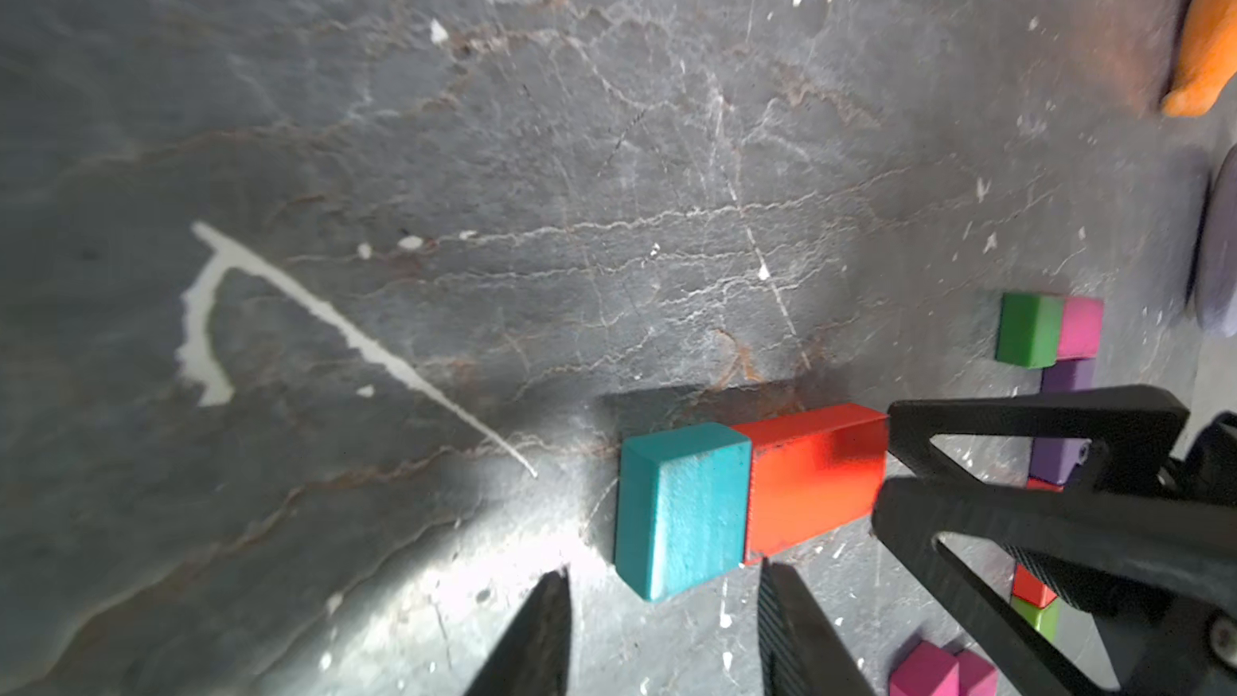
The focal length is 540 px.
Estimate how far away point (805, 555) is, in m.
0.174
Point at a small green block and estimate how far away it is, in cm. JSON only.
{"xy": [1032, 311], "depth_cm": 23.1}
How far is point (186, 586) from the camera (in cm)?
8.1
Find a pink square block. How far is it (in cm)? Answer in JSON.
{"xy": [1085, 308], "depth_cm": 26.4}
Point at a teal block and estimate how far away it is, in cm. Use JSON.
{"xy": [681, 510], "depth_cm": 11.9}
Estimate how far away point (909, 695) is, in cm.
21.1
